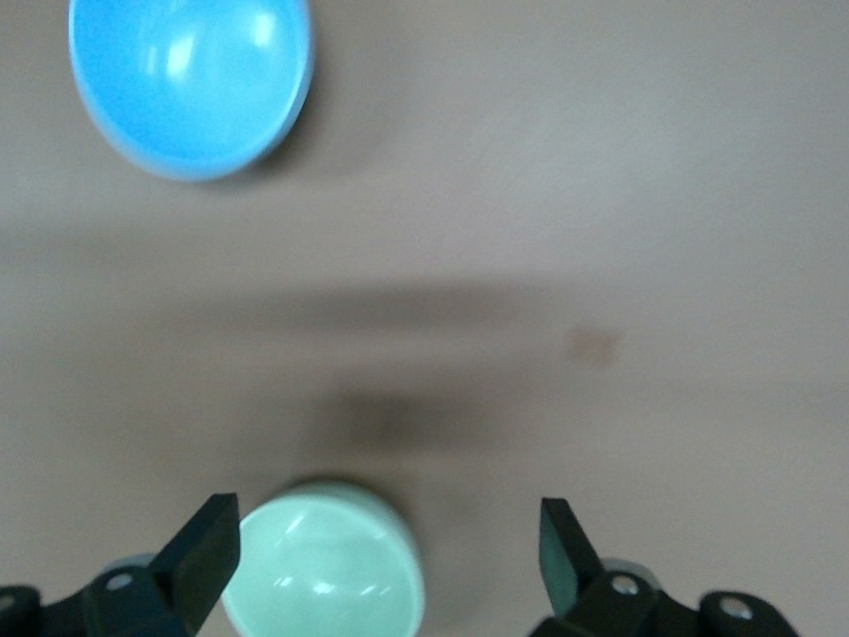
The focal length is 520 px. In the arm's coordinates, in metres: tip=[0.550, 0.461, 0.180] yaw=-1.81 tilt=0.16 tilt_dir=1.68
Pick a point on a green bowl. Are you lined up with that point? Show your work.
Green bowl: pixel (328, 567)
Going straight down, the gripper lands at: (450, 363)
Gap right in the image ~ -0.084 m
Gap up in the image ~ -0.144 m
Image right, in the arm's axes = (cos(yaw), sin(yaw)) = (cos(-1.81), sin(-1.81)) = (-0.237, -0.972)
Image up, in the arm's axes = (-sin(yaw), cos(yaw)) = (0.972, -0.237)
Move = gap right * image right + gap up * image up = -0.084 * (-0.237, -0.972) + (-0.144) * (0.972, -0.237) = (-0.120, 0.116) m
New position = tip + move = (0.550, 0.461) + (-0.120, 0.116) = (0.430, 0.577) m
Distance to move = sqrt((-0.120)**2 + 0.116**2) = 0.167 m
Lined up (within 0.02 m)? 0.167 >= 0.02, so no
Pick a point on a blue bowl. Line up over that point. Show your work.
Blue bowl: pixel (193, 85)
Going straight down, the gripper lands at: (450, 363)
Gap right in the image ~ -0.158 m
Gap up in the image ~ 0.179 m
Image right, in the arm's axes = (cos(yaw), sin(yaw)) = (cos(-1.81), sin(-1.81)) = (-0.237, -0.972)
Image up, in the arm's axes = (-sin(yaw), cos(yaw)) = (0.972, -0.237)
Move = gap right * image right + gap up * image up = -0.158 * (-0.237, -0.972) + 0.179 * (0.972, -0.237) = (0.211, 0.111) m
New position = tip + move = (0.550, 0.461) + (0.211, 0.111) = (0.761, 0.572) m
Distance to move = sqrt(0.211**2 + 0.111**2) = 0.238 m
Lined up before moving (within 0.02 m)? 0.238 >= 0.02, so no
